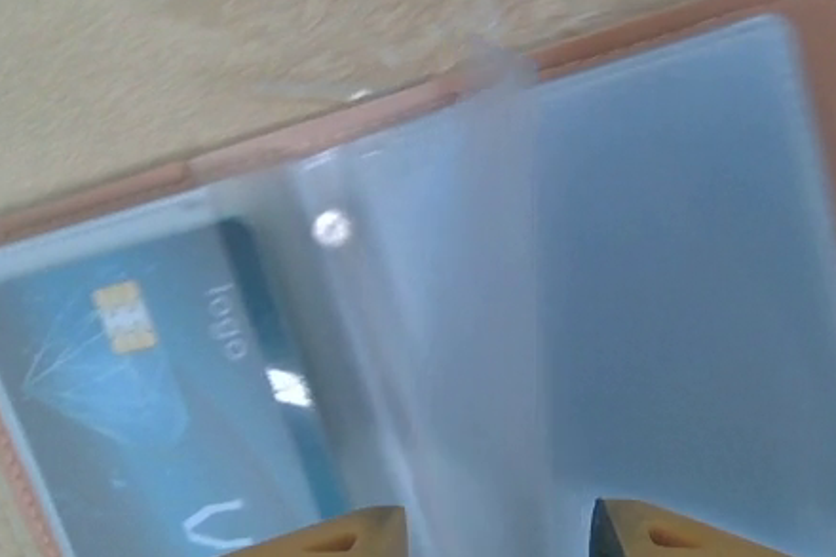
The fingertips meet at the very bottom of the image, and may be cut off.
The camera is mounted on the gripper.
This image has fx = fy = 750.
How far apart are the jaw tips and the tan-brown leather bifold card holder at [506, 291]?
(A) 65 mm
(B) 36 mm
B
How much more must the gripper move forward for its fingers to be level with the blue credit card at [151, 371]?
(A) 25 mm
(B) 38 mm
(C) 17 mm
B
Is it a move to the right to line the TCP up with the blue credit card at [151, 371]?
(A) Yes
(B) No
B
